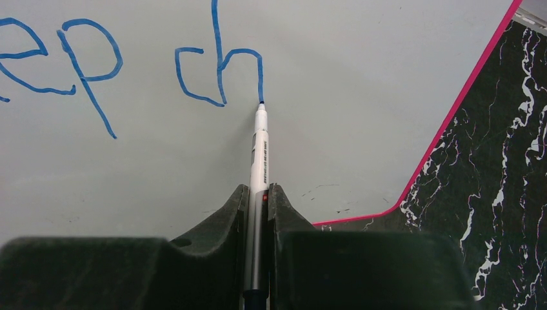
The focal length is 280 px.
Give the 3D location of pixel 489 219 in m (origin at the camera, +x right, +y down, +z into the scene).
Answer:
(0.301, 0.085, 0.386)

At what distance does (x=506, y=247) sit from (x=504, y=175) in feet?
0.330

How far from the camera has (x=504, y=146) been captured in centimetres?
41.0

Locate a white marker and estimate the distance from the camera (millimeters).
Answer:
(260, 155), 158 millimeters

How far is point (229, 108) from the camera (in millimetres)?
194

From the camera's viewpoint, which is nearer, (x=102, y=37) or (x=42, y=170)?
(x=102, y=37)

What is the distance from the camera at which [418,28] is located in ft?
0.572

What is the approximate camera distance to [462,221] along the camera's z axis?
38.0 centimetres

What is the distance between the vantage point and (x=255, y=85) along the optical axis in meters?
0.184

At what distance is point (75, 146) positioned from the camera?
0.638 ft

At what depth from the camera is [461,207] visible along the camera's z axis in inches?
15.11

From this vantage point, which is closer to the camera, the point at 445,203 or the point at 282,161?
the point at 282,161

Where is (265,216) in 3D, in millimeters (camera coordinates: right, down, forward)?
(-4, 26, 123)

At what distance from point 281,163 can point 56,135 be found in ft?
0.539

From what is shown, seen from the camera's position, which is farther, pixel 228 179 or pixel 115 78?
pixel 228 179

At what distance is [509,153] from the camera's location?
409 mm

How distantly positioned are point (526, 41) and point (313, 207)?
0.465m

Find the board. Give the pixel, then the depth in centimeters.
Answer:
(360, 77), 19.3 centimeters

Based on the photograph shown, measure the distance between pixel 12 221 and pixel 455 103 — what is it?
38.5 cm
